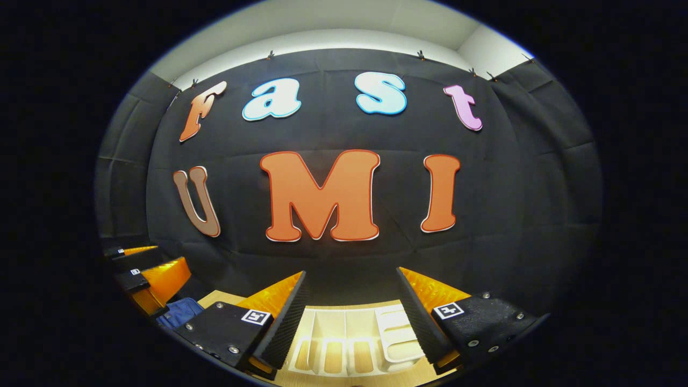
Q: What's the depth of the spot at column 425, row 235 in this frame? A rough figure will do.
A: 53cm
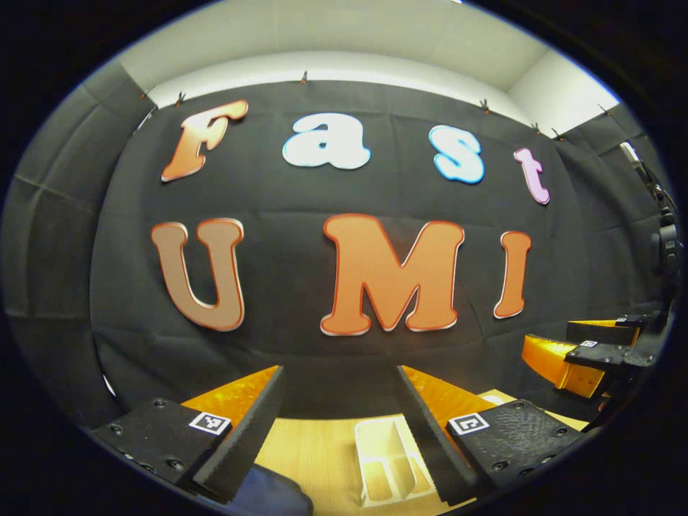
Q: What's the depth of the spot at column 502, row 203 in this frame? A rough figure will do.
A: 60cm
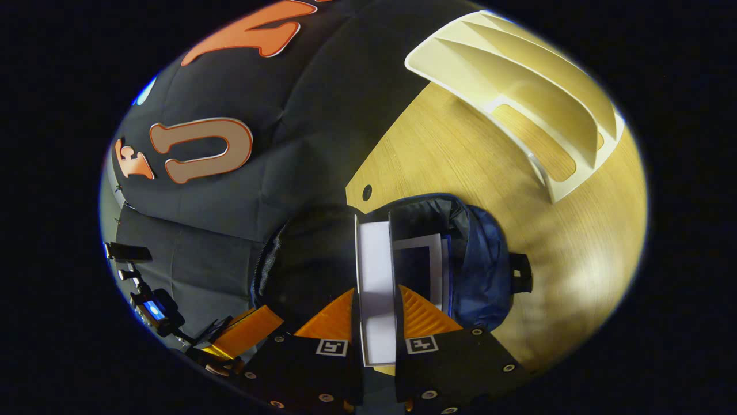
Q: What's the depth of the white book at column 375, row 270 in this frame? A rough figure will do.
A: 15cm
